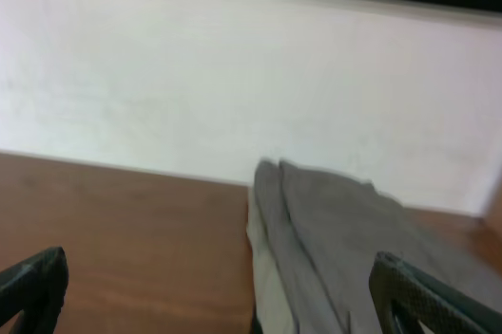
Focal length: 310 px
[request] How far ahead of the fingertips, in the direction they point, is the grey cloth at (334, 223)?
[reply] 28.4 cm
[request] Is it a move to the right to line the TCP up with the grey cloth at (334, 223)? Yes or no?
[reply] Yes
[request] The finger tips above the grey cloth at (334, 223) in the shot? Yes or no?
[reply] No
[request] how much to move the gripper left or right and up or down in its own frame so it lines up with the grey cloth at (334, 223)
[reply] 15.9 cm to the right / 18.5 cm down
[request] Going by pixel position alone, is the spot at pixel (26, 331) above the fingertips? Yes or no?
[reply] No
